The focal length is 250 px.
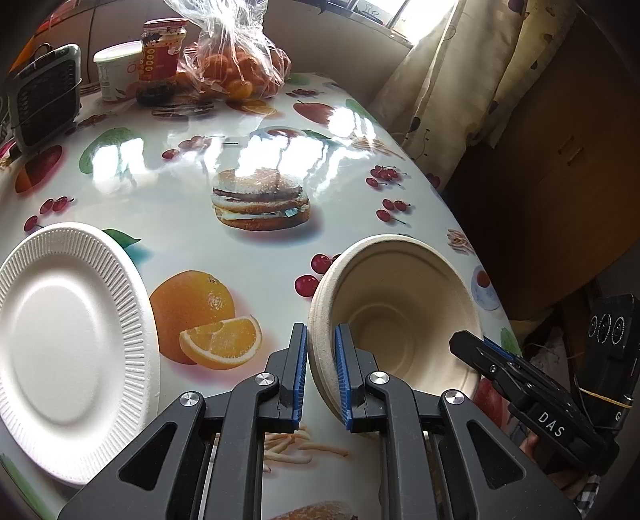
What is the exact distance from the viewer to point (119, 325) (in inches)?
4.16

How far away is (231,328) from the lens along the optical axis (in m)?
0.154

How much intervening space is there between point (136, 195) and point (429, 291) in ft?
0.854

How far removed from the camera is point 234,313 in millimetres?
160

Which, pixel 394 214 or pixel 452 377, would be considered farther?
pixel 394 214

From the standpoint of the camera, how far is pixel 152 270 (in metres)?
0.148

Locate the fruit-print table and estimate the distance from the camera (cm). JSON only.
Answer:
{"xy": [240, 248], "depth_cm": 18.5}

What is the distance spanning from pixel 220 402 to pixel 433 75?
0.626 m

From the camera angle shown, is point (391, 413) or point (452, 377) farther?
point (452, 377)

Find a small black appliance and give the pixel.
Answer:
(44, 96)

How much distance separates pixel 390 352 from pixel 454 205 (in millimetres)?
911

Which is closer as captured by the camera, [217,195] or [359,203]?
[217,195]

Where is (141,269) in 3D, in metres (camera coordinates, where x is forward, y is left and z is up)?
(0.144, 0.127, -0.001)

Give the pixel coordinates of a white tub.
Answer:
(116, 68)

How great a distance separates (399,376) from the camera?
0.169m

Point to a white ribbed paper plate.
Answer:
(68, 348)

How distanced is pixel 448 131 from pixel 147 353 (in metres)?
0.633

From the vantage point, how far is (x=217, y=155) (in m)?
0.226

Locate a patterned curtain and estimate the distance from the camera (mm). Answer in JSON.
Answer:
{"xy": [460, 80], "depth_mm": 352}

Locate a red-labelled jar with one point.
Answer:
(160, 60)

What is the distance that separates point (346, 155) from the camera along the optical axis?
0.314 m

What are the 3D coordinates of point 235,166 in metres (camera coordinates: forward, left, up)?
(0.227, 0.085, 0.105)

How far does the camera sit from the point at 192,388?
0.408 feet
